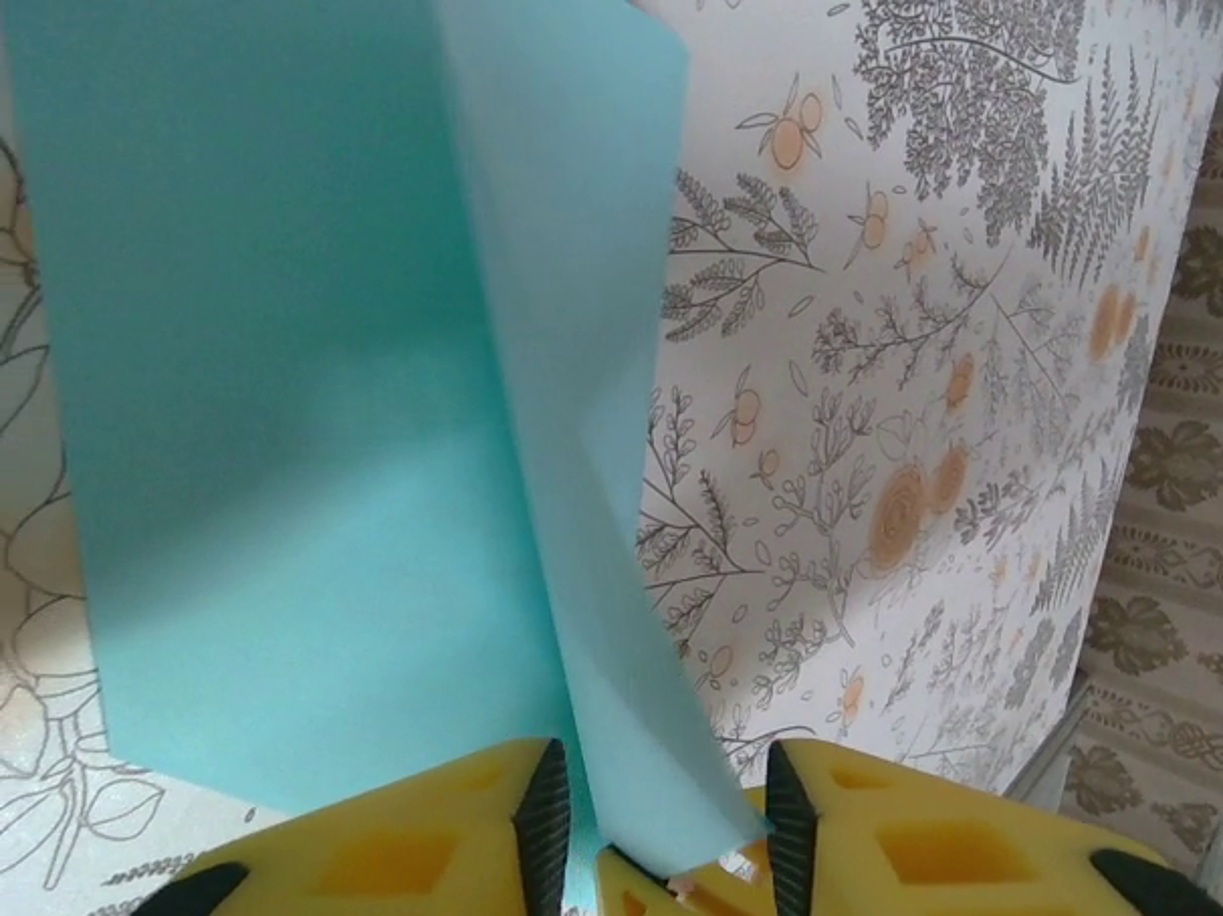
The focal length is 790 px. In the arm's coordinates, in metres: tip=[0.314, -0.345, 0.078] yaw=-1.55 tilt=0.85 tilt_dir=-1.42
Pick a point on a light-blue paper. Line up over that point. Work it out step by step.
Light-blue paper: pixel (307, 206)
Spot straight below the gripper: (401, 614)
Offset right in the picture ≈ -0.006 m
Offset up in the picture ≈ 0.065 m
Picture right, in the arm's axes = (cos(yaw), sin(yaw)) = (cos(-1.55), sin(-1.55)) = (0.021, -1.000)
Picture up, in the arm's axes = (-sin(yaw), cos(yaw)) = (1.000, 0.021)
Move = offset right * picture right + offset up * picture up = -0.006 * (0.021, -1.000) + 0.065 * (1.000, 0.021) = (0.065, 0.007) m
Goal = tip + move = (0.314, -0.345) + (0.065, 0.007) = (0.379, -0.338) m
Distance to move = sqrt(0.065^2 + 0.007^2) = 0.065 m
Already lined up (within 0.02 m)? 0.065 >= 0.02, so no
